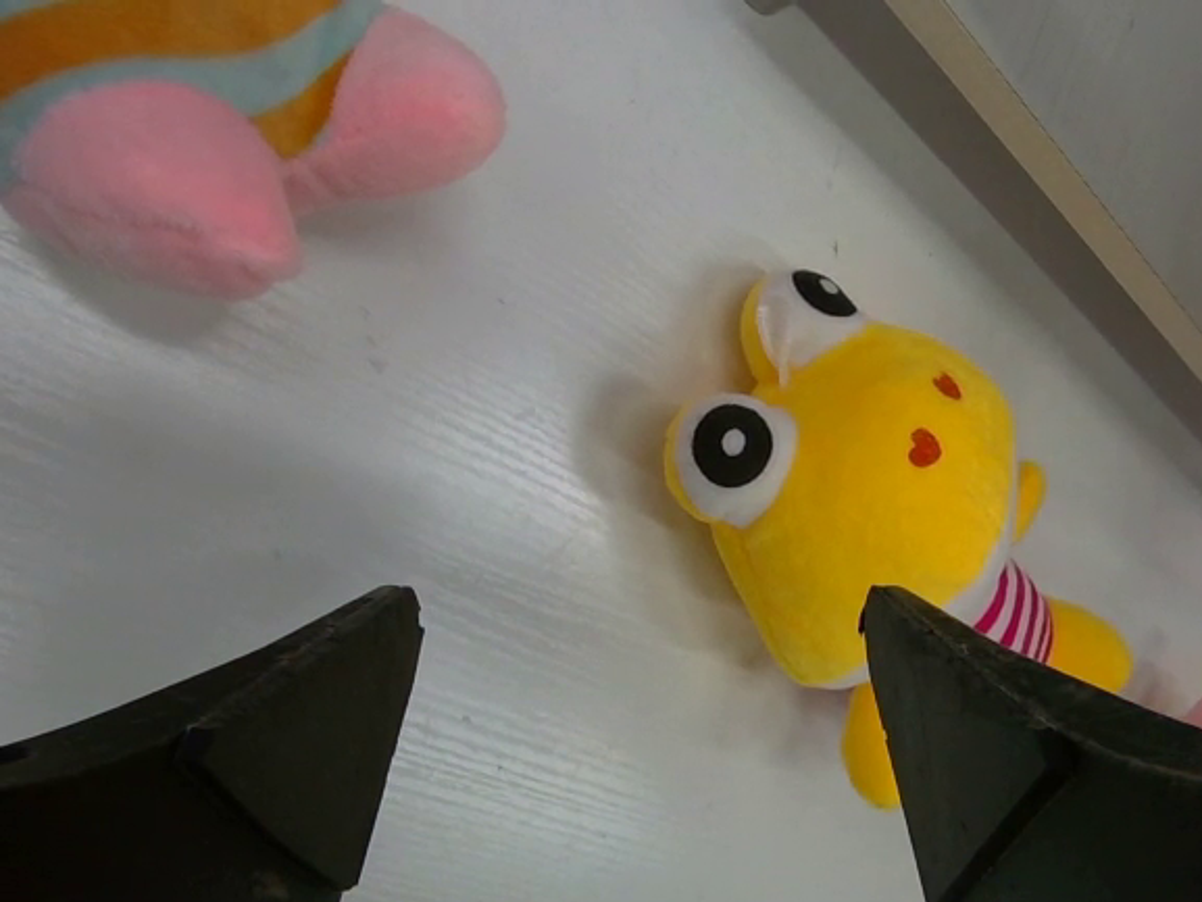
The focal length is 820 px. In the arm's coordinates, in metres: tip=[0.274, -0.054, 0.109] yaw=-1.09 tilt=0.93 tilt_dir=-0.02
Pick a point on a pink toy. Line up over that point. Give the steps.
Pink toy: at (173, 130)
Going straight down, the gripper lands at: (458, 537)
Gap right in the image: about -0.069 m
Gap up in the image: about 0.078 m
Image right, in the arm's axes = (cos(yaw), sin(yaw)) = (cos(-1.09), sin(-1.09)) = (0.462, -0.887)
Image up, in the arm's axes = (-sin(yaw), cos(yaw)) = (0.887, 0.462)
Move = gap right * image right + gap up * image up = -0.069 * (0.462, -0.887) + 0.078 * (0.887, 0.462) = (0.037, 0.097) m
Goal = tip + move = (0.274, -0.054) + (0.037, 0.097) = (0.311, 0.043) m
Distance to move = sqrt(0.037^2 + 0.097^2) = 0.104 m
Already lined up (within 0.02 m)? 0.104 >= 0.02, so no
